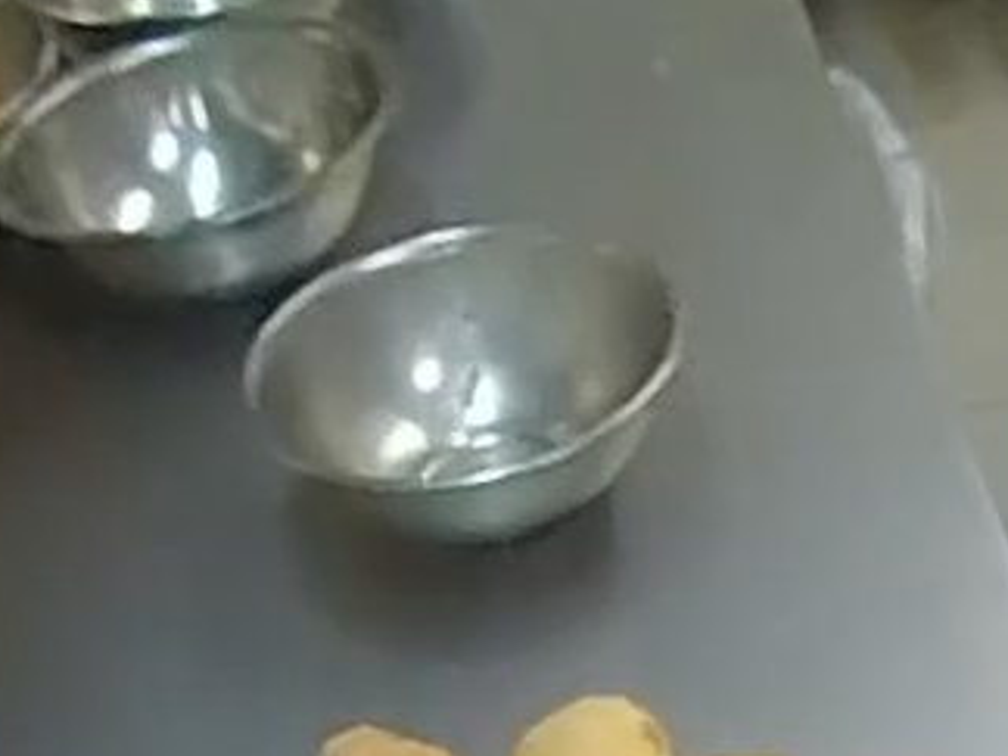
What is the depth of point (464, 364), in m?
0.717
